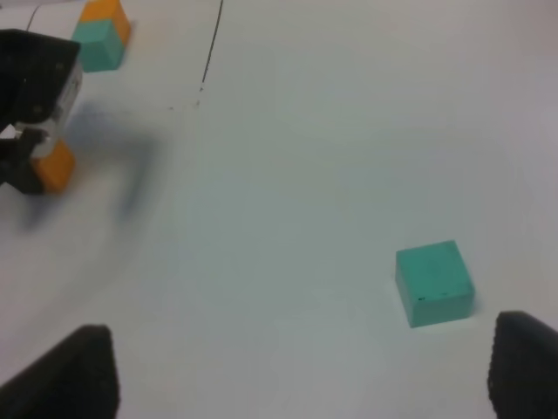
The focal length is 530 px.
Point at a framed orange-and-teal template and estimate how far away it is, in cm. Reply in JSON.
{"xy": [100, 36], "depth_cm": 58.5}
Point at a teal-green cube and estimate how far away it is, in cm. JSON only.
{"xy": [433, 283], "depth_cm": 34.9}
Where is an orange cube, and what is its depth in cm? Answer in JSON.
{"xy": [55, 167], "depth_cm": 48.7}
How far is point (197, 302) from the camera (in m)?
0.401
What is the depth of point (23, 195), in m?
0.498
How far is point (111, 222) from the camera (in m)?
0.462
